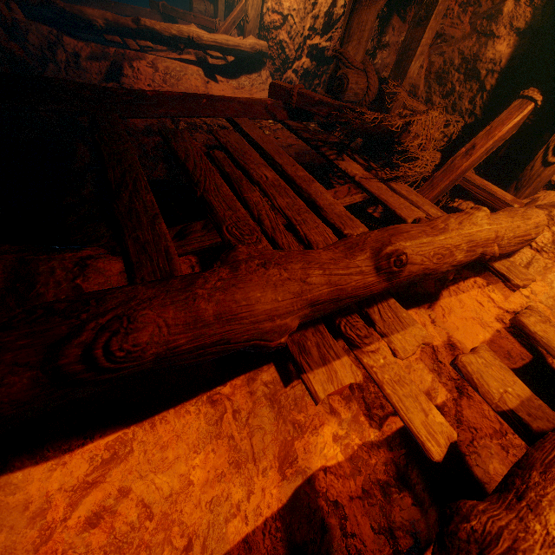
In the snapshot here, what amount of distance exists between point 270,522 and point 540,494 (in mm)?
981

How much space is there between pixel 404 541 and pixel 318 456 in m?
0.51

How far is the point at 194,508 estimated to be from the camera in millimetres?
1109

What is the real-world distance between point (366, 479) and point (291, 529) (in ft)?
1.45

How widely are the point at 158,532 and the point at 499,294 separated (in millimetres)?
2413

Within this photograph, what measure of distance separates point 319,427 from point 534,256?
210cm

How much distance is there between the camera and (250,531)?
3.78 feet

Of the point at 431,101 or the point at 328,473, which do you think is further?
the point at 431,101

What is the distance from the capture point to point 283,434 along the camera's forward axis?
138cm

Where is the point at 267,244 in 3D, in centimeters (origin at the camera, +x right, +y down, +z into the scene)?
(-6, -20, 168)

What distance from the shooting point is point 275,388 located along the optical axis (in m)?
1.48

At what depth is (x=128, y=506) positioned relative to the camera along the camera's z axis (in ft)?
3.34

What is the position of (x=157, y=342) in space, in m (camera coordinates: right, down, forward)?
(-0.35, 0.19, 0.81)

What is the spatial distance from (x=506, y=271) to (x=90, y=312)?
249 centimetres

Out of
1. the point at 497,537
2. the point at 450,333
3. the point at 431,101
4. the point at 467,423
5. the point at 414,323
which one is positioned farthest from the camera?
the point at 431,101

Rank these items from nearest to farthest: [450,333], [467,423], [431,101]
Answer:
[467,423] < [450,333] < [431,101]

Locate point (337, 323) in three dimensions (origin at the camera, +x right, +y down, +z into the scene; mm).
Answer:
(299, 230, 1378)

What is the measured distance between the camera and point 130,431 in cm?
108

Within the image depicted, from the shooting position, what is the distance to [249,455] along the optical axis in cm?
128

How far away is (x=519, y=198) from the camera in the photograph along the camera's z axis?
2.60m

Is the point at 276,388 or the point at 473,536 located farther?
the point at 276,388

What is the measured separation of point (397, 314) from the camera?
149 centimetres

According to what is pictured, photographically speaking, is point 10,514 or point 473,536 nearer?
point 473,536
